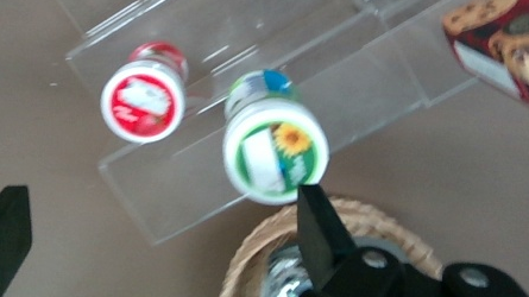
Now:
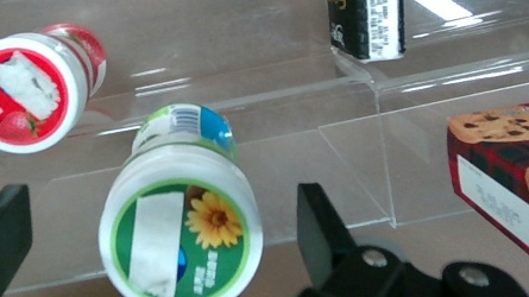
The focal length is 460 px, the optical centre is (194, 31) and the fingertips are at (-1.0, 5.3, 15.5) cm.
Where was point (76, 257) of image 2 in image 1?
[214, 197]
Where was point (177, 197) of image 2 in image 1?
[265, 132]
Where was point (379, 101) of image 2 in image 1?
[387, 23]
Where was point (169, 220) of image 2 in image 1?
[265, 147]
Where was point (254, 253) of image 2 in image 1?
[322, 149]
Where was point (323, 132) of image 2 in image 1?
[354, 58]
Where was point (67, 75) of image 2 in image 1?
[168, 81]
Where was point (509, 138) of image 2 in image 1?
[480, 20]
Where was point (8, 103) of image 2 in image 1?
[138, 112]
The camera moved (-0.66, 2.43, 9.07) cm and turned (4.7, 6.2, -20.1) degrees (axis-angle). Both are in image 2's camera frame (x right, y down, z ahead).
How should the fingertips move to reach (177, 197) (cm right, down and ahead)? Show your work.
Match in image 1: (265, 132)
Lens distortion: small
Corrected for the turn = (265, 132) rotated by (-4.7, -6.2, 20.1) degrees = (171, 181)
Disparity in y = 181 − 197 = -16 px
Pixels from centre = 181 − 31 = 150 px
Depth = (focal length × move down − pixels from centre × move ahead) / disparity = (460 × 2.43 − 150 × 9.07) / (-16) = (1117.8 − 1360.5) / (-16) = -242.7 / (-16) = 15.2 cm
Right of the camera = (x − centre x) × depth / focal length = (177 − 194) × 15.2 / 460 = -0.6 cm
Down from the camera = (y − centre y) × depth / focal length = (197 − 31) × 15.2 / 460 = 5.5 cm
From the fingertips = (right, down, depth) − fingertips = (-0.6, 5.5, 15.2) − (-1.0, 5.3, 15.5) = (0.4, 0.2, -0.3) cm
Between the fingers? yes
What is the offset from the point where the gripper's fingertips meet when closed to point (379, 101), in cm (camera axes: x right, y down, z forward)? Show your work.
Match in image 1: (387, 23)
Lens distortion: small
Corrected for the turn = (387, 23) rotated by (-4.7, -6.2, 20.1) degrees = (318, 116)
Disparity in x = 318 − 379 = -61 px
Pixels from centre = 318 − 194 = 124 px
Depth = (focal length × move right − pixels from centre × move ahead) / disparity = (460 × (-0.66) − 124 × 9.07) / (-61) = (-303.6 − 1124.68) / (-61) = -1428.28 / (-61) = 23.4 cm
Right of the camera = (x − centre x) × depth / focal length = (379 − 194) × 23.4 / 460 = 9.4 cm
Down from the camera = (y − centre y) × depth / focal length = (101 − 31) × 23.4 / 460 = 3.6 cm
From the fingertips = (right, down, depth) − fingertips = (9.4, 3.6, 23.4) − (-1.0, 5.3, 15.5) = (10.4, -1.7, 7.9) cm
Between the fingers? no
